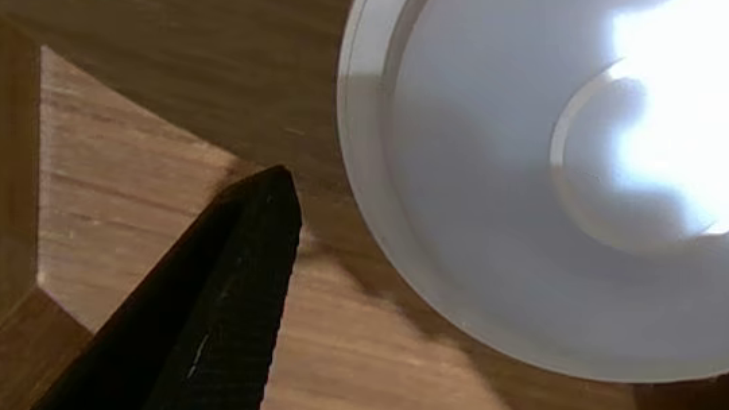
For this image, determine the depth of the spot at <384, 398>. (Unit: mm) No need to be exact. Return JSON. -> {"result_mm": 331}
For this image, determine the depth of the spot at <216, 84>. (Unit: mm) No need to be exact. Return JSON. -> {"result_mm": 175}
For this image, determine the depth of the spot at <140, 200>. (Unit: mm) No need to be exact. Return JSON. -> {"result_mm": 314}
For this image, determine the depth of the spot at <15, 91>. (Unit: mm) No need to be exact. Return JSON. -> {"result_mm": 289}
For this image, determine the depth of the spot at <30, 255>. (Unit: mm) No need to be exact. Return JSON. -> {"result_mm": 327}
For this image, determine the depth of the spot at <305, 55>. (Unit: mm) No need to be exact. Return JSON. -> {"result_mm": 168}
